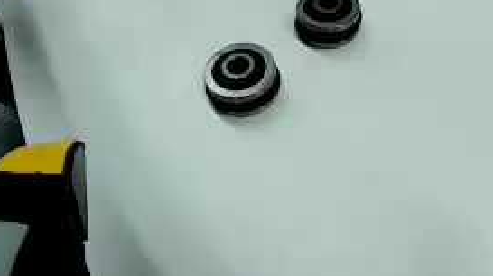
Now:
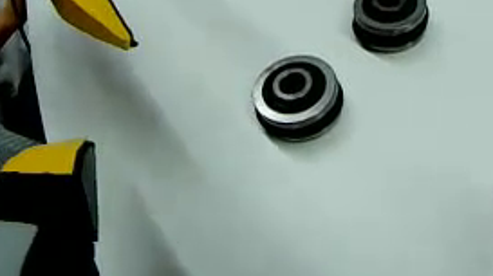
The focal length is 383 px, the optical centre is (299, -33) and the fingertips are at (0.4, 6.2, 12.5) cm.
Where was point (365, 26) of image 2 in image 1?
[305, 23]
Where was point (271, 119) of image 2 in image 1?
[218, 94]
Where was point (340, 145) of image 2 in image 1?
[276, 121]
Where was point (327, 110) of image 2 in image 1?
[266, 90]
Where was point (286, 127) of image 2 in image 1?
[230, 101]
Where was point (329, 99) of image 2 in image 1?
[267, 80]
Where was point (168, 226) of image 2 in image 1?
[124, 184]
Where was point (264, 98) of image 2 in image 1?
[213, 76]
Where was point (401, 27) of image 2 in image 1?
[336, 27]
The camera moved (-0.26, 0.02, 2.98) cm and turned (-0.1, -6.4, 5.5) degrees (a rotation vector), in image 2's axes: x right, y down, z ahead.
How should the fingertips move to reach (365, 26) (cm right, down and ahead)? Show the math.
Match in image 1: (305, 23)
Lens distortion: too large to triangulate
Depth by eye ≈ 19.9 cm
Right of the camera = (x − centre x) × depth ÷ focal length = (365 − 299) × 19.9 ÷ 383 = 3.4 cm
Down from the camera = (y − centre y) × depth ÷ focal length = (26 − (-33)) × 19.9 ÷ 383 = 3.1 cm
From the fingertips = (right, down, depth) − fingertips = (3.4, 3.1, 19.9) − (0.4, 6.2, 12.5) = (3.0, -3.1, 7.4) cm
If I closed now, would that point be between the fingertips? no
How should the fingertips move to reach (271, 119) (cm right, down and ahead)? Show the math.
Match in image 1: (218, 94)
Lens distortion: small
Without the rotation = (218, 94) rotated by (0.1, 6.4, -5.5) degrees = (274, 96)
Parallax in y = 96 − 119 = -23 px
Pixels from centre = 96 − (-33) = 129 px
Depth = (focal length × move down − pixels from centre × move ahead) ÷ parallax = (383 × 0.02 − 129 × 2.98) ÷ (-23) = (7.66 − 384.42) ÷ (-23) = -376.76 ÷ (-23) = 16.4 cm
Right of the camera ≈ -1.3 cm
Down from the camera ≈ 6.9 cm
From the fingertips = (right, down, depth) − fingertips = (-1.3, 6.9, 16.4) − (0.4, 6.2, 12.5) = (-1.7, 0.7, 3.9) cm
If I closed now, would that point be between the fingertips? no
